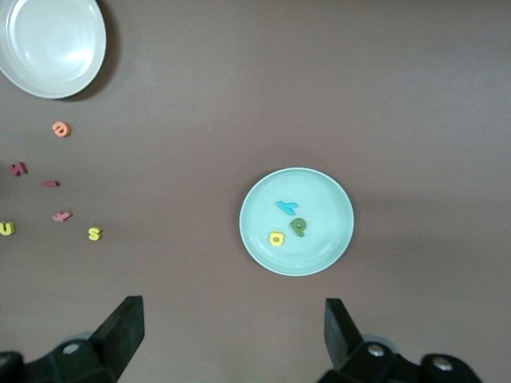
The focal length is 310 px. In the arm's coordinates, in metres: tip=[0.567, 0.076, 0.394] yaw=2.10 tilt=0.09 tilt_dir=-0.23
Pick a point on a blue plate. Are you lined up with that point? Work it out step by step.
Blue plate: at (297, 221)
Where the gripper would land: (263, 186)
Gap right in the image ≈ 0.061 m
Gap up in the image ≈ -0.064 m
Image right, in the arm's axes = (cos(yaw), sin(yaw)) = (cos(2.10), sin(2.10)) = (-0.505, 0.863)
Image up, in the arm's axes = (-sin(yaw), cos(yaw)) = (-0.863, -0.505)
Move = gap right × image right + gap up × image up = 0.061 × (-0.505, 0.863) + (-0.064) × (-0.863, -0.505) = (0.024, 0.085) m
Goal = tip + move = (0.567, 0.076) + (0.024, 0.085) = (0.591, 0.161) m
Length of the move = √(0.024² + 0.085²) = 0.088 m
Lined up (within 0.02 m)? 0.088 ≥ 0.02, so no
